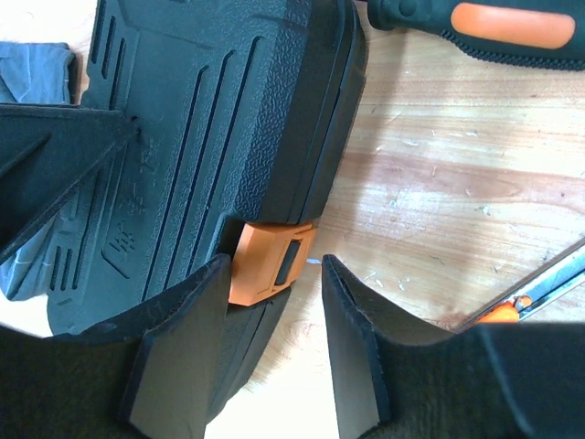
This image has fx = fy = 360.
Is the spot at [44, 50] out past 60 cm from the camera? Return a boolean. false
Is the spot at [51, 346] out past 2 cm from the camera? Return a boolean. true
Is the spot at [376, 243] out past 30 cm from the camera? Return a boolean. false
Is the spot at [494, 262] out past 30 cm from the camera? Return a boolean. false
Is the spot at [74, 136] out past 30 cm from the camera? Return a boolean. false
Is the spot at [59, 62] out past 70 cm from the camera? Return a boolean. false
